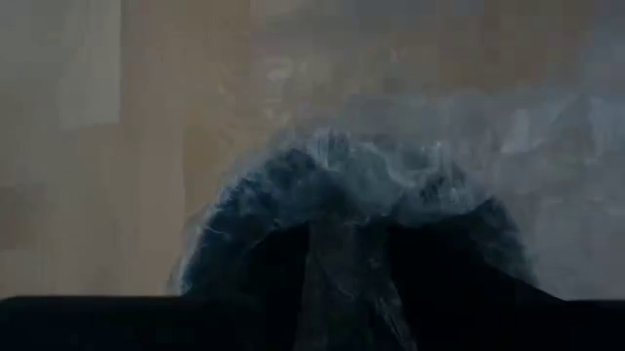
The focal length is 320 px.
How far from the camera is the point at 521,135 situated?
165 mm

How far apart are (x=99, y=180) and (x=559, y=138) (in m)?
0.254

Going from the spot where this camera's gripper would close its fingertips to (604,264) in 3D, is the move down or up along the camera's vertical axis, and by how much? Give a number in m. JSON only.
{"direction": "down", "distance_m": 0.025}

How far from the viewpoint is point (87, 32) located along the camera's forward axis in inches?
7.48

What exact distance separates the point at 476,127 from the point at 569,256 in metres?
0.080

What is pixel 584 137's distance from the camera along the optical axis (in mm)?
162

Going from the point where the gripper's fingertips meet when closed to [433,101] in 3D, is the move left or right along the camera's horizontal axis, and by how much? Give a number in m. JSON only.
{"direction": "right", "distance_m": 0.053}

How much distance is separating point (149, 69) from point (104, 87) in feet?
0.096

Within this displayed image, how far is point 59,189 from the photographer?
183mm

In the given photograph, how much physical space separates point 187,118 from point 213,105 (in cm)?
1.7

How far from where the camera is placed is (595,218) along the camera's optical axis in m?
0.159

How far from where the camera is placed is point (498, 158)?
16.5 cm

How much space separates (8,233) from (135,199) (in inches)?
3.15

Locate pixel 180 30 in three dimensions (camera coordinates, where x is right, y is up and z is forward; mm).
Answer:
(-79, 86, 185)

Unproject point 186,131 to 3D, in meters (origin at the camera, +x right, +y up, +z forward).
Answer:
(-0.073, 0.026, 0.180)

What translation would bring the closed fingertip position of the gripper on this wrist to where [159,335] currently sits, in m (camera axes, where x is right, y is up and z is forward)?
(-0.027, 0.002, -0.076)

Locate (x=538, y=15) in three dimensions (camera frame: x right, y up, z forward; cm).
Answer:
(12.1, 8.8, 16.9)

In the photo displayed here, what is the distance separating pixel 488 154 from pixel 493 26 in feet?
0.231

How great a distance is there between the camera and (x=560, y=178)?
0.531 ft

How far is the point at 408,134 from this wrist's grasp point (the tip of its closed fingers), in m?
0.084

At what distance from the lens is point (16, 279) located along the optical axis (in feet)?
0.594

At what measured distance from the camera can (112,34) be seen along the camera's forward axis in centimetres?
18.9
